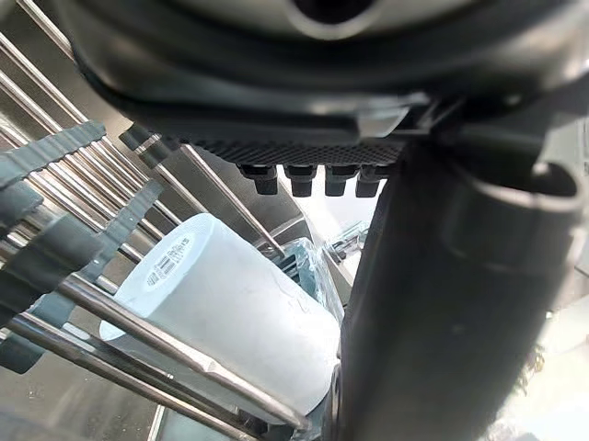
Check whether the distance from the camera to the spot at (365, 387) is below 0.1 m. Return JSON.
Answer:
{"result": true}
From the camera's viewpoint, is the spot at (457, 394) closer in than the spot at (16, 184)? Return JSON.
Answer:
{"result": true}
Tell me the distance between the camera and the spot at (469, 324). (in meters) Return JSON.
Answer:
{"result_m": 0.051}
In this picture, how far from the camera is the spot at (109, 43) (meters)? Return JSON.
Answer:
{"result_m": 0.040}
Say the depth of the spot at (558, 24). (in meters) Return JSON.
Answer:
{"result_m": 0.035}
